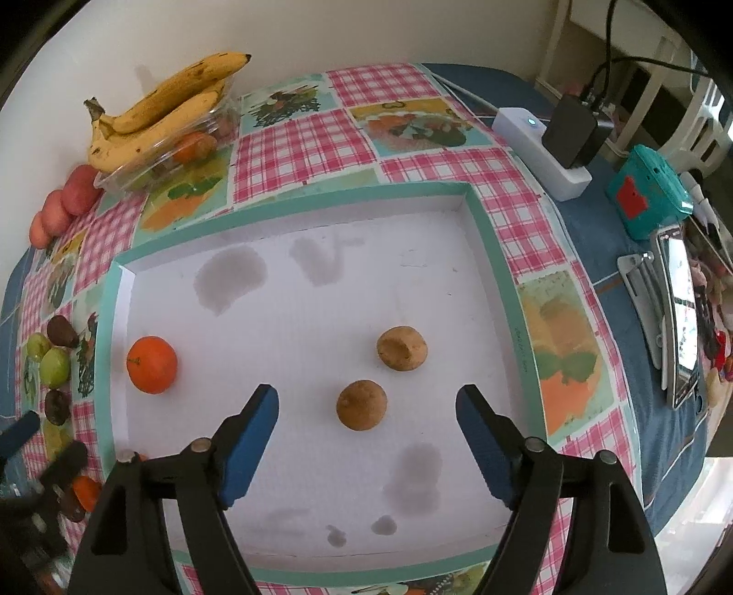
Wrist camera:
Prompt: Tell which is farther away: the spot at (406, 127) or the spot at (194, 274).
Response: the spot at (406, 127)

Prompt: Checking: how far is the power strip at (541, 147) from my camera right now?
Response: 7.5 inches

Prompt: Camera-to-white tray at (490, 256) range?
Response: 6.4 inches

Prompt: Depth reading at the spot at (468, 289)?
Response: 6.8 inches

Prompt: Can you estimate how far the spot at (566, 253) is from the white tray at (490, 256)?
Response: 3.5 inches

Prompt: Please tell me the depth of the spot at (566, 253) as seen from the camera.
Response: 7.2 inches

